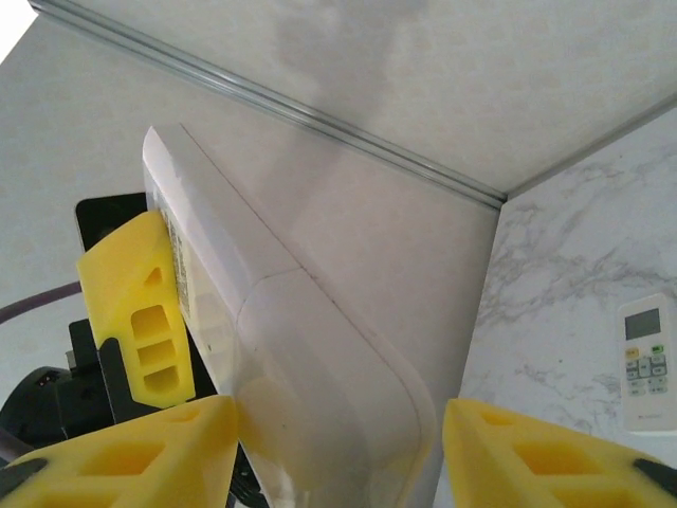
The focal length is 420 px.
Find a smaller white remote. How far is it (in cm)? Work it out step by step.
Position in the image: (645, 361)
Edges: (645, 297), (651, 431)
Size in pixels = sqrt((651 - 645)^2 + (431 - 297)^2) = 134 px
Physical size ≈ 12.9 cm
Depth = focal length * physical size / size in pixels = 420 * 12.9 / 134 = 40.4 cm
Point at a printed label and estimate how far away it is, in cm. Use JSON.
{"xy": [188, 277], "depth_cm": 10.8}
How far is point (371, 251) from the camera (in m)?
0.80
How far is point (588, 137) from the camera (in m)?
0.63
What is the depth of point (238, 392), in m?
0.09
